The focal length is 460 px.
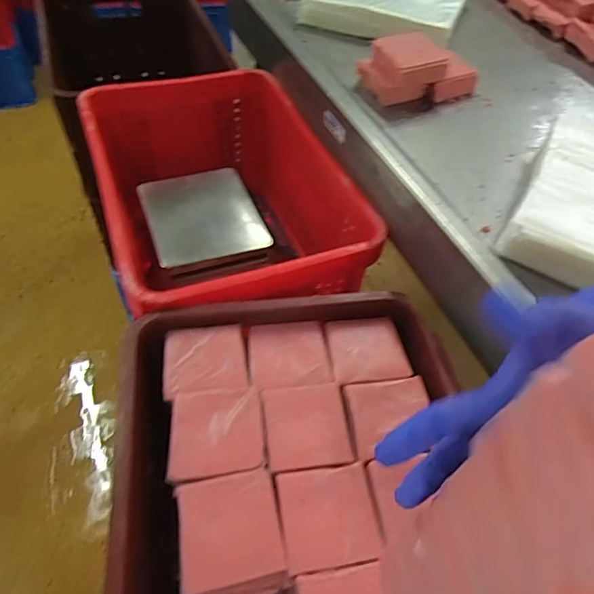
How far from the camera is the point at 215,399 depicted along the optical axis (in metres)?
0.498

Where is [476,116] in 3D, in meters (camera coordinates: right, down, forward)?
(0.296, -0.297, 0.752)

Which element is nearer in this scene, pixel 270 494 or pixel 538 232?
pixel 270 494

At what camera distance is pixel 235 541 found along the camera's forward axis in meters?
0.420

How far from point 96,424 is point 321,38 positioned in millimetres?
1117

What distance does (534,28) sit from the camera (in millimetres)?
999

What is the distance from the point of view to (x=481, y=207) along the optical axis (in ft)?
1.942

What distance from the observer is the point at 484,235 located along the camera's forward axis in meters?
0.559

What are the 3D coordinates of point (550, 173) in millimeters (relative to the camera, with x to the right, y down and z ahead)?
(313, -153, 563)

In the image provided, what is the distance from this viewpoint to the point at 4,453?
1.196 m

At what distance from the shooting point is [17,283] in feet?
5.046

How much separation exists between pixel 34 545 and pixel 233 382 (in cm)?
91.8

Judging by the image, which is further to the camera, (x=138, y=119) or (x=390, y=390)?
(x=138, y=119)

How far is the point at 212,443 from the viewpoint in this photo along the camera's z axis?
47.1cm

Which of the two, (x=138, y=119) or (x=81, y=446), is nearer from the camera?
(x=138, y=119)

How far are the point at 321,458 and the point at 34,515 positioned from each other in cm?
99.0

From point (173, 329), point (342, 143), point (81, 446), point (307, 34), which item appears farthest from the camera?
point (81, 446)

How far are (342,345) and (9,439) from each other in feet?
3.585

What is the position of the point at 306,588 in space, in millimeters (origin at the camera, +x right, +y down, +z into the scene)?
(9, 259, 405)

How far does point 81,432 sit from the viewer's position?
1.254 m

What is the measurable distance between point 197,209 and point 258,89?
11.18 inches

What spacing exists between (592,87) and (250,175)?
68.2 centimetres

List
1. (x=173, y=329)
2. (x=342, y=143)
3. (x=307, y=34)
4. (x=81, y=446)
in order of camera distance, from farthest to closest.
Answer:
1. (x=81, y=446)
2. (x=307, y=34)
3. (x=342, y=143)
4. (x=173, y=329)
